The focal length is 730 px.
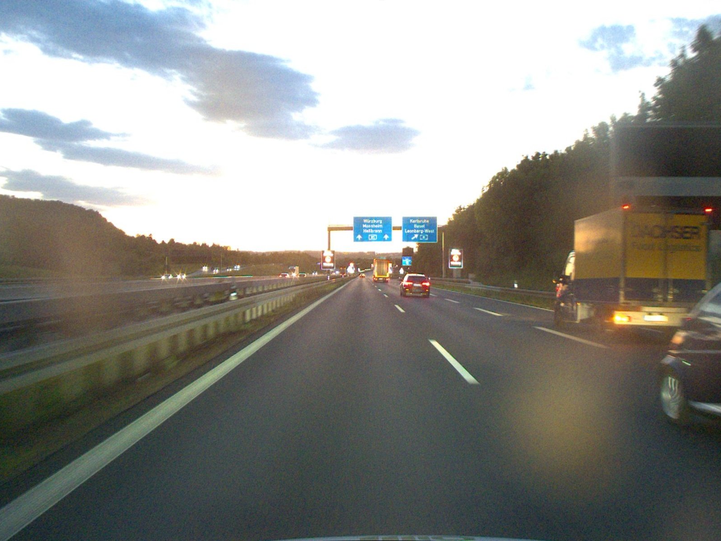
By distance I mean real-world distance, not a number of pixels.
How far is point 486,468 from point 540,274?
5728cm

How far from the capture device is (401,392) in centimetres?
909

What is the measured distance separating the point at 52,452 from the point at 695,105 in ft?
114

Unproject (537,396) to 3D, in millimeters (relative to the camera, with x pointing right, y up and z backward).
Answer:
(2187, -1492, -8960)

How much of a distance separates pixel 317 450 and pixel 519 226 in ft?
217

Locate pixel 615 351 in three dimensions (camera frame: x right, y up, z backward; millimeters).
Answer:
(5113, -1546, -14479)

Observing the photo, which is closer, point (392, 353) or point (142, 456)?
point (142, 456)

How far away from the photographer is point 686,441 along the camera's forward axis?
6619 mm

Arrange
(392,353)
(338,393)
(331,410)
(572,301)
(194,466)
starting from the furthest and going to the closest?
1. (572,301)
2. (392,353)
3. (338,393)
4. (331,410)
5. (194,466)

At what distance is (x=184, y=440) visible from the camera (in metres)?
6.45

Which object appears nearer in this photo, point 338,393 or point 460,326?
point 338,393

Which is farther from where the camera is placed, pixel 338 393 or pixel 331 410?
pixel 338 393

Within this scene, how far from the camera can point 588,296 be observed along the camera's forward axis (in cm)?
1854

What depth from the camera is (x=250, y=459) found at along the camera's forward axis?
593 cm

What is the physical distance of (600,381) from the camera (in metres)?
10.3

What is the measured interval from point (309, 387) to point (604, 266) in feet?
34.4

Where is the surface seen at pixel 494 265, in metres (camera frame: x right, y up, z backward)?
(14.69, 0.52, -79.30)

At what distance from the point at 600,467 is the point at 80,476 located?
4006 millimetres

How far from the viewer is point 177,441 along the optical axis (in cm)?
643

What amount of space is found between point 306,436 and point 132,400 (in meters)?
2.79

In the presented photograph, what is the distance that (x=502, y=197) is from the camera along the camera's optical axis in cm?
7301

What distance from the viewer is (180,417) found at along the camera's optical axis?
295 inches

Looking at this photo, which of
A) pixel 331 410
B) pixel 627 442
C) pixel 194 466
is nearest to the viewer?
pixel 194 466
